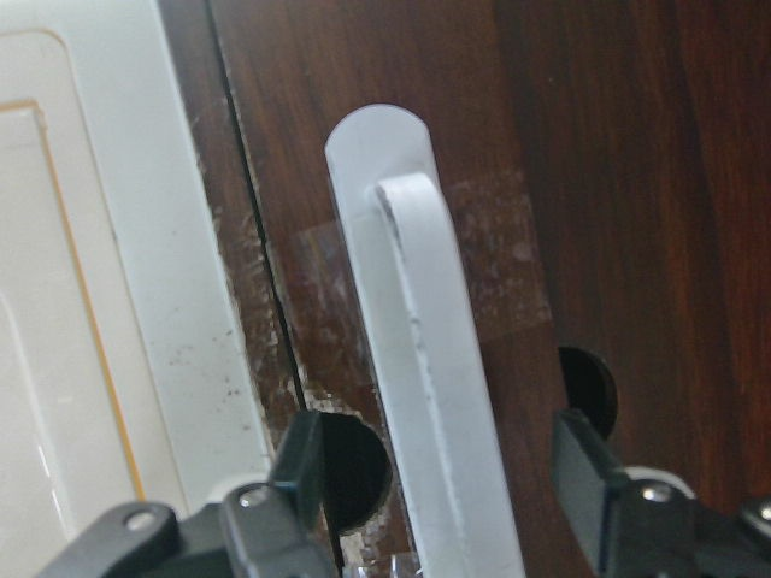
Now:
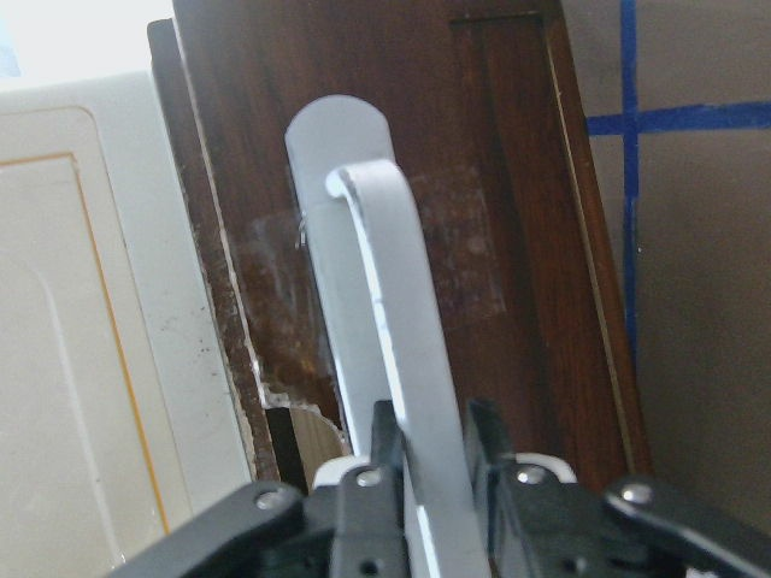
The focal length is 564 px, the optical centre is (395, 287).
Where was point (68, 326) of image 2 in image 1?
[37, 359]
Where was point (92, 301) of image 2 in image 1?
[70, 322]
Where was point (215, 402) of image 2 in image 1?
[247, 468]
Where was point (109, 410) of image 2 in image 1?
[98, 477]
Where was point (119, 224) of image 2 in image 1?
[106, 208]
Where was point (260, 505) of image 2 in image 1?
on the gripper
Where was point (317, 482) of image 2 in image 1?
moved
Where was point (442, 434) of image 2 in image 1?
moved
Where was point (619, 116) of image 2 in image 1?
out of view
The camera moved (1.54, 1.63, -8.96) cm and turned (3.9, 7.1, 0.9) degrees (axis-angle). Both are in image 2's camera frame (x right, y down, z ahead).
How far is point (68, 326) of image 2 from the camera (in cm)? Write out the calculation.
In image 1: (37, 359)
Lens distortion: small
Corrected for the turn = (37, 359) rotated by (-3.9, -7.1, -0.9) degrees = (-74, 414)
Shift in x = -74 - 68 = -142 px
Pixels from centre = -74 - 395 = -469 px
Depth = (focal length * move right - pixels from centre * move ahead) / shift = (564 * 1.54 - (-469) * (-8.96)) / (-142) = (868.56 - 4202.24) / (-142) = -3333.68 / (-142) = 23.5 cm
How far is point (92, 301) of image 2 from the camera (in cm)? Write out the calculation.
In image 1: (70, 322)
Lens distortion: small
Corrected for the turn = (70, 322) rotated by (-3.9, -7.1, -0.9) degrees = (-33, 372)
Shift in x = -33 - 92 = -125 px
Pixels from centre = -33 - 395 = -428 px
Depth = (focal length * move right - pixels from centre * move ahead) / shift = (564 * 1.54 - (-428) * (-8.96)) / (-125) = (868.56 - 3834.88) / (-125) = -2966.32 / (-125) = 23.7 cm
